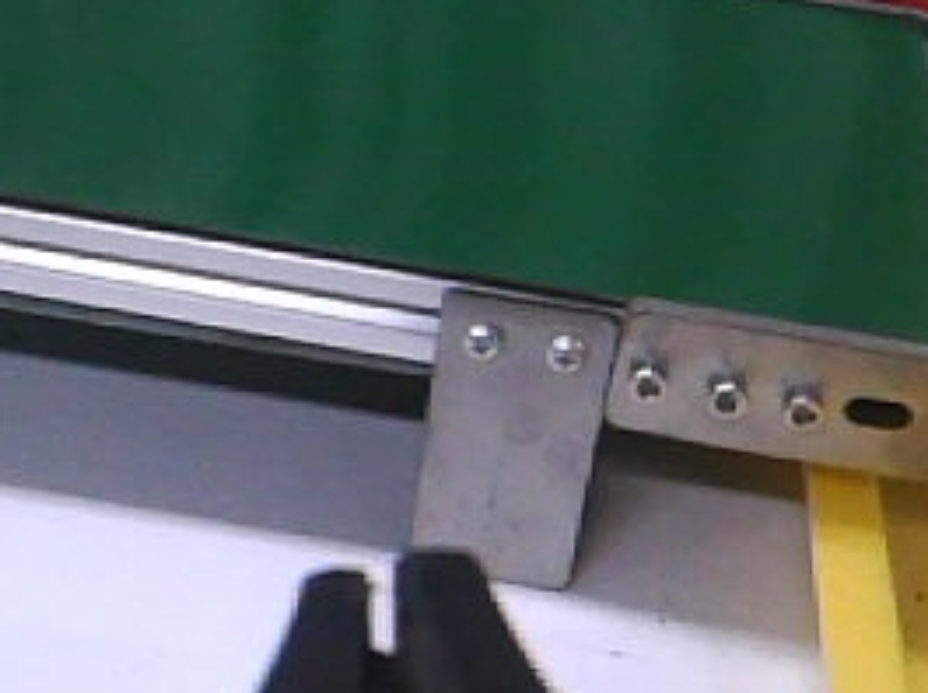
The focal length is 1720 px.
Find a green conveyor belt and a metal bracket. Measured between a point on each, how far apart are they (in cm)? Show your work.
Green conveyor belt: at (435, 110), depth ≈ 37.5 cm
Metal bracket: at (520, 372), depth ≈ 32.5 cm
Offset across the image ≈ 5.5 cm
Depth offset = 37.5 − 32.5 = 5.0 cm
Straight-line distance = √(offset across the image² + depth offset²) = √(5.5² + 5.0²) = 7.4 cm
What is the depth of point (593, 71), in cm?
39.8
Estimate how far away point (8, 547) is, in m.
0.348
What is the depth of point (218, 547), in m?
0.354
